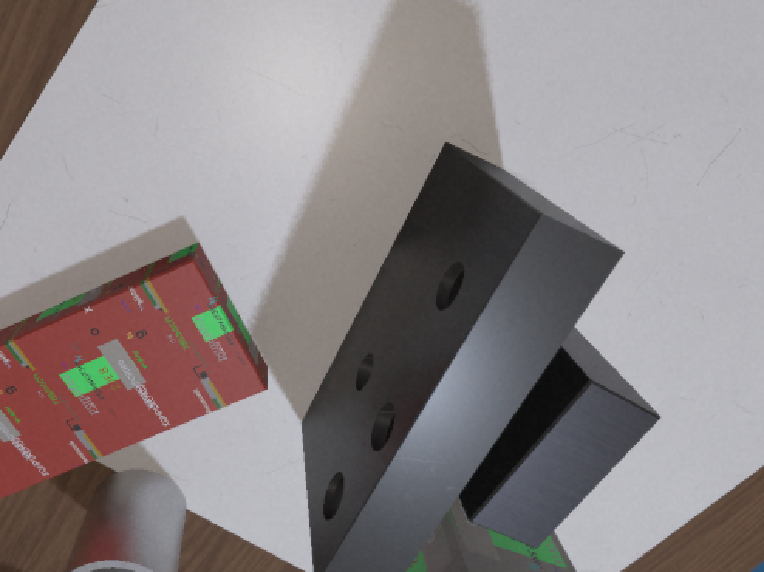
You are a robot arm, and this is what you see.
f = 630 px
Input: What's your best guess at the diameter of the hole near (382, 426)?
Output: About 0.016 meters.
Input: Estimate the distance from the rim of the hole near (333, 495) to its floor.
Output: About 0.003 meters.
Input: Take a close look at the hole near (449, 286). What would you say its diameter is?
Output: About 0.016 meters.
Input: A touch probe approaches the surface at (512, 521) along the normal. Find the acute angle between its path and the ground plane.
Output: About 90°.
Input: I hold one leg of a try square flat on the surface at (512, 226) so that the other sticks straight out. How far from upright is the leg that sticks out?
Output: About 90°.
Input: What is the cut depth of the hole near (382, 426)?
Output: About 0.005 meters.
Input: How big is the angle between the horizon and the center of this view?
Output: About 65°.
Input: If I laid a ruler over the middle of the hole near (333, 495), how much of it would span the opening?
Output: About 0.017 meters.
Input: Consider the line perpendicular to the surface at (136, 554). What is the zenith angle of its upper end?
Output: About 90°.
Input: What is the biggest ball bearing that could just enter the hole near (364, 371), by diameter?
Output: About 0.015 meters.
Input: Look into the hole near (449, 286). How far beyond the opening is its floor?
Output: About 0.004 meters.
